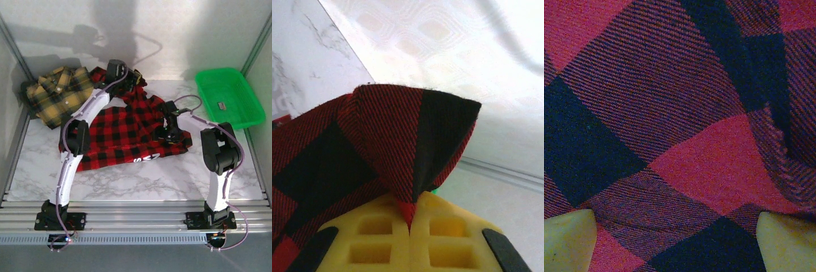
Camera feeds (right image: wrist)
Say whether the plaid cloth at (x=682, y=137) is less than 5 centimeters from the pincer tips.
yep

